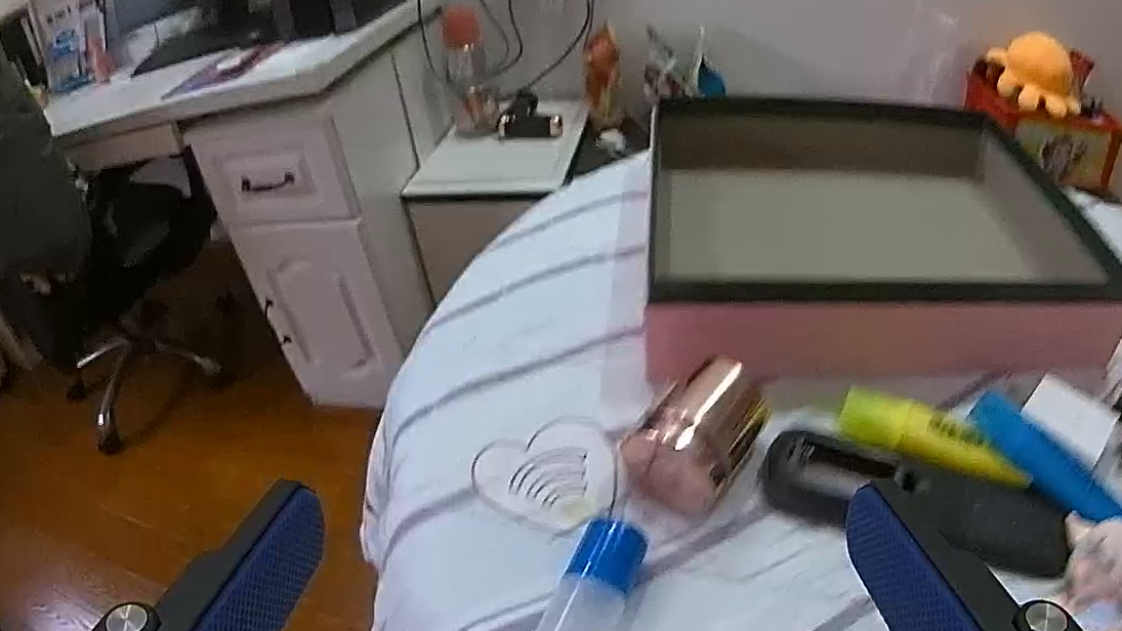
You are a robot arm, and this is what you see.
Prompt: If the camera pans steadily, which direction, left or right, makes the blue highlighter at pixel (1019, 439) drop out of view soonest?
Response: left

Prompt: From the camera's view, can you rule out the blue cap at pixel (609, 555) being to the left of the yellow highlighter at pixel (916, 430)?
Response: no

Prompt: Suppose something hits the yellow highlighter at pixel (916, 430) on the side next to the blue cap at pixel (609, 555). Does the yellow highlighter at pixel (916, 430) move left or right in the image?
Response: right

Prompt: If a vertical line is drawn on the image halfway between the blue highlighter at pixel (1019, 439) and the rose-gold cylinder at pixel (695, 439), is the blue highlighter at pixel (1019, 439) to its left or right?
Response: right

